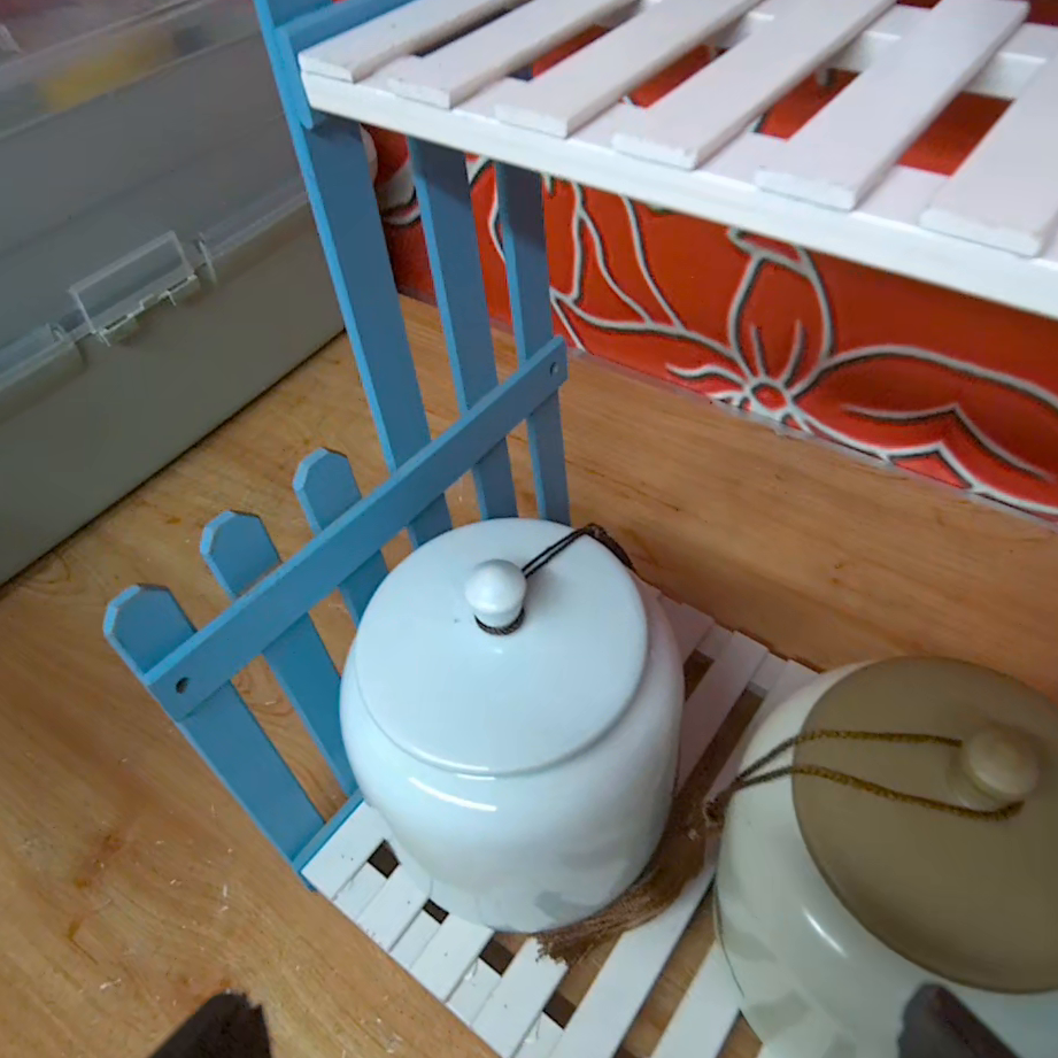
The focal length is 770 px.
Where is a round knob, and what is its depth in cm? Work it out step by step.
Pixel: (1002, 770)
Opposite edges: (955, 778), (1036, 753)
Size in pixels = √((1036 - 955)² + (778 - 753)²) = 85 px
Actual size ≈ 2.2 cm
Distance = focal length × actual size / size in pixels = 770 × 2.2 / 85 = 19.9 cm
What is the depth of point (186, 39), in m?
0.450
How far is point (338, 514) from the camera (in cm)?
28.0
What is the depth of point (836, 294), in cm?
47.7
